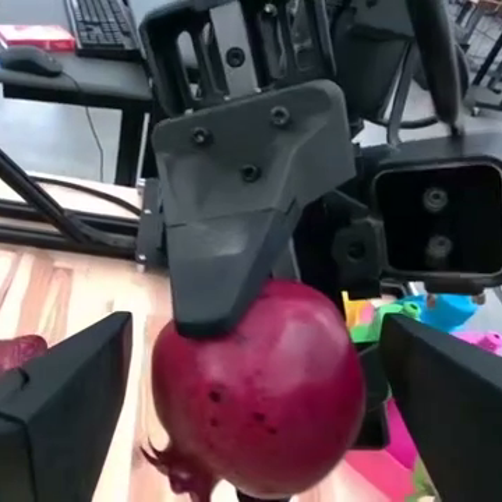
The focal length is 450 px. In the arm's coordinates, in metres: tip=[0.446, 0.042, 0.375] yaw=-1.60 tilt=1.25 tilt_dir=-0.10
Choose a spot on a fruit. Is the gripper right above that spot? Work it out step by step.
Fruit: at (260, 388)
Where the gripper would land: (259, 330)
Offset right in the image ~ -0.002 m
Offset up in the image ~ -0.018 m
Image right, in the arm's axes = (cos(yaw), sin(yaw)) = (cos(-1.60), sin(-1.60)) = (-0.029, -1.000)
Image up, in the arm's axes = (-sin(yaw), cos(yaw)) = (1.000, -0.029)
Move = offset right * image right + offset up * image up = -0.002 * (-0.029, -1.000) + (-0.018) * (1.000, -0.029) = (-0.018, 0.003) m
Target = tip + move = (0.446, 0.042) + (-0.018, 0.003) = (0.428, 0.045) m
Distance to move = sqrt((-0.018)**2 + 0.003**2) = 0.018 m
Lined up (within 0.02 m)? 0.018 < 0.02, so yes
